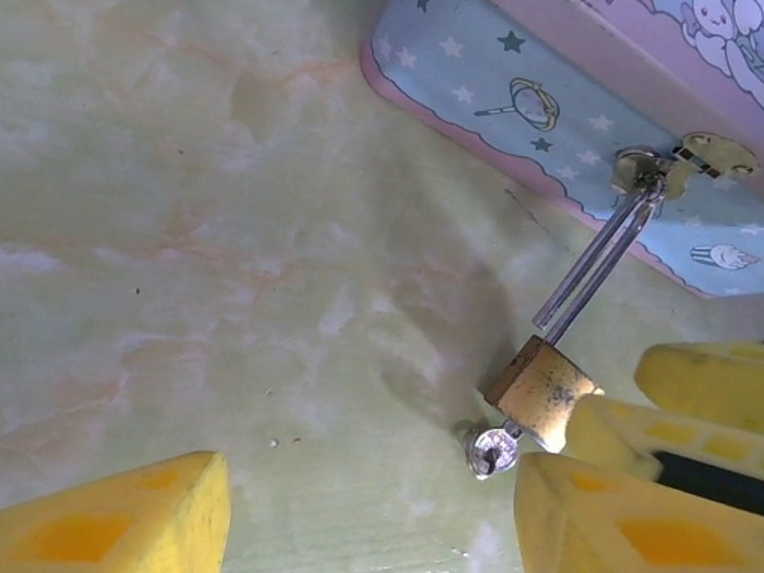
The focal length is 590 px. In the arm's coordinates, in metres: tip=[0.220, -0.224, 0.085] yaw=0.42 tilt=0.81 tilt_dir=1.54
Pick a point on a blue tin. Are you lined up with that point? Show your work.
Blue tin: pixel (605, 66)
Going straight down, the gripper lands at: (262, 416)
Offset right in the image ~ 0.060 m
Offset up in the image ~ 0.082 m
Image right, in the arm's axes = (cos(yaw), sin(yaw)) = (cos(0.42), sin(0.42)) = (0.913, 0.408)
Image up, in the arm's axes = (-sin(yaw), cos(yaw)) = (-0.408, 0.913)
Move = offset right * image right + offset up * image up = 0.060 * (0.913, 0.408) + 0.082 * (-0.408, 0.913) = (0.021, 0.099) m
Target = tip + move = (0.220, -0.224) + (0.021, 0.099) = (0.241, -0.125) m
Length of the move = sqrt(0.021**2 + 0.099**2) = 0.101 m
Lined up (within 0.02 m)? 0.101 >= 0.02, so no
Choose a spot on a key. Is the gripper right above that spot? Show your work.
Key: pixel (490, 452)
Going straight down, the gripper lands at: (262, 416)
Offset right in the image ~ 0.072 m
Offset up in the image ~ -0.011 m
Image right, in the arm's axes = (cos(yaw), sin(yaw)) = (cos(0.42), sin(0.42)) = (0.913, 0.408)
Image up, in the arm's axes = (-sin(yaw), cos(yaw)) = (-0.408, 0.913)
Move = offset right * image right + offset up * image up = 0.072 * (0.913, 0.408) + (-0.011) * (-0.408, 0.913) = (0.070, 0.019) m
Target = tip + move = (0.220, -0.224) + (0.070, 0.019) = (0.290, -0.205) m
Length of the move = sqrt(0.070**2 + 0.019**2) = 0.073 m
Lined up (within 0.02 m)? 0.073 >= 0.02, so no
